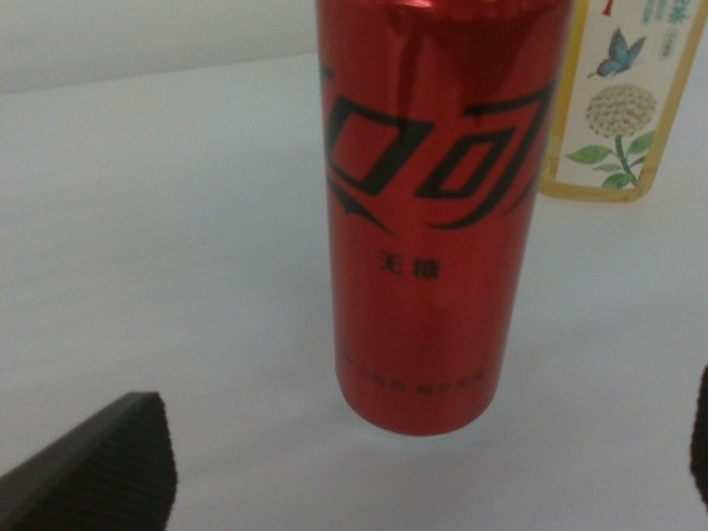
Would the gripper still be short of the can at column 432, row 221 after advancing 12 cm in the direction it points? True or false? False.
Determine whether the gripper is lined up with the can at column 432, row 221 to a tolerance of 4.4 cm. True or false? True.
